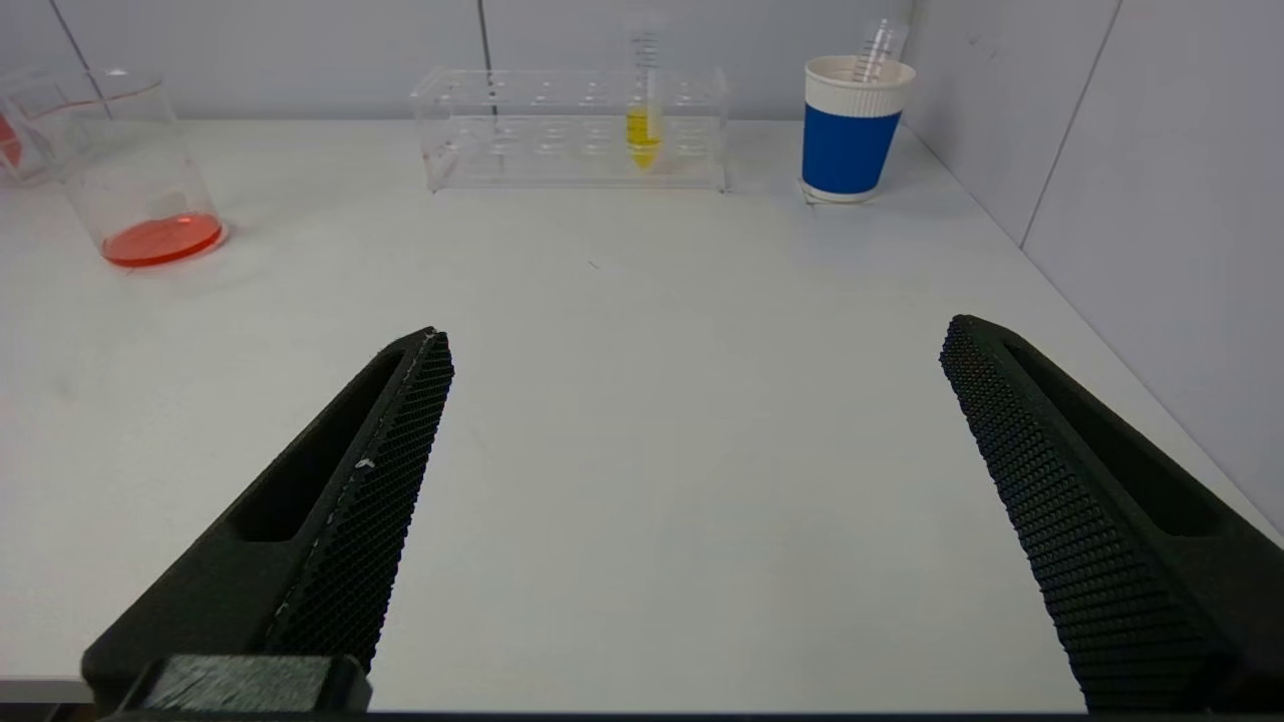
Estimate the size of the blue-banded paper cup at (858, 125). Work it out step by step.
Real span: about 8.9 cm
Edges: (855, 202), (860, 82)
Span in the image = sqrt((860 - 855)^2 + (202 - 82)^2) = 120 px
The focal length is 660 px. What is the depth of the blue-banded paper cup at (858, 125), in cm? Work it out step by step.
Distance from the camera = focal length * real span / span in the image = 660 * 8.9 / 120 = 49.0 cm
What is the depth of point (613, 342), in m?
0.36
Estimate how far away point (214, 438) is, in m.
0.30
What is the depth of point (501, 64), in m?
0.64
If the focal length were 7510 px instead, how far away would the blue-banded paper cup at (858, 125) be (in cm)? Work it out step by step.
Distance from the camera = focal length * real span / span in the image = 7510 * 8.9 / 120 = 557.0 cm
